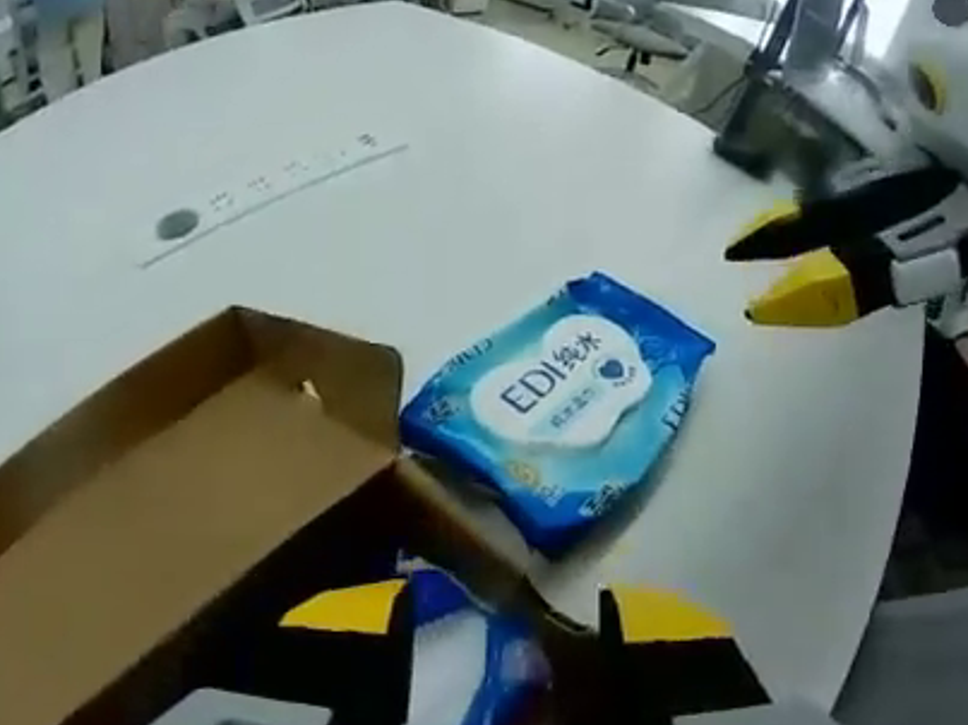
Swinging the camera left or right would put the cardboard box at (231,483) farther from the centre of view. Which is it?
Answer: right
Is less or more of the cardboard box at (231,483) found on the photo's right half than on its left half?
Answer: less
